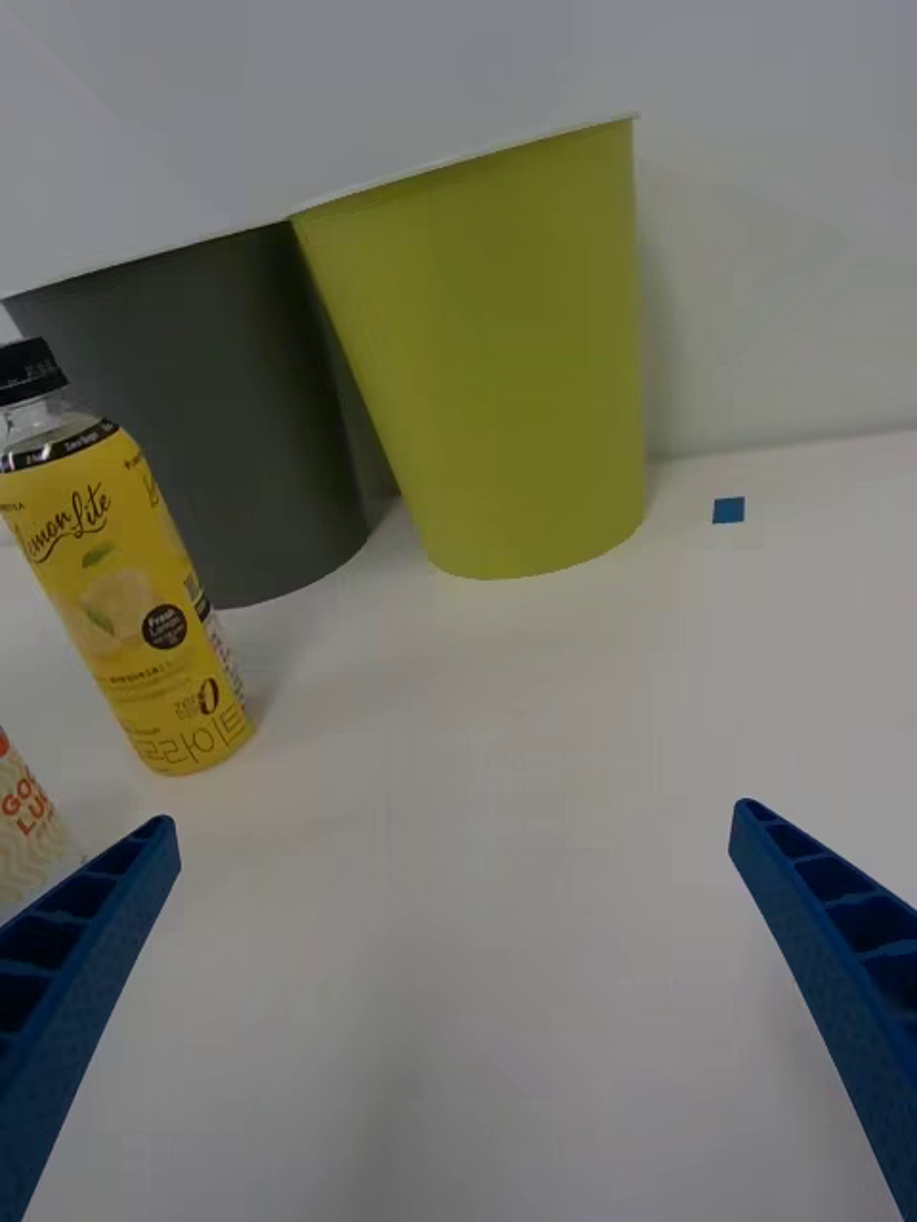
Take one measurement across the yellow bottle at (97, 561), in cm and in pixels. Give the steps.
Physical size ≈ 6.0 cm
Edges: (47, 589), (171, 521)
Size in pixels = √((171 - 47)² + (589 - 521)²) = 141 px
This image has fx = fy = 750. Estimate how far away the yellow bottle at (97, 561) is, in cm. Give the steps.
Distance from the camera = focal length · physical size / size in pixels = 750 · 6.0 / 141 = 31.9 cm
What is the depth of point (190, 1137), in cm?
22.0
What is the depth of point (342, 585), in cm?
52.7
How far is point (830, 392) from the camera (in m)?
0.526
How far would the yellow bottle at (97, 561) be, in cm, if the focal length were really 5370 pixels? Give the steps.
Distance from the camera = focal length · physical size / size in pixels = 5370 · 6.0 / 141 = 228.5 cm
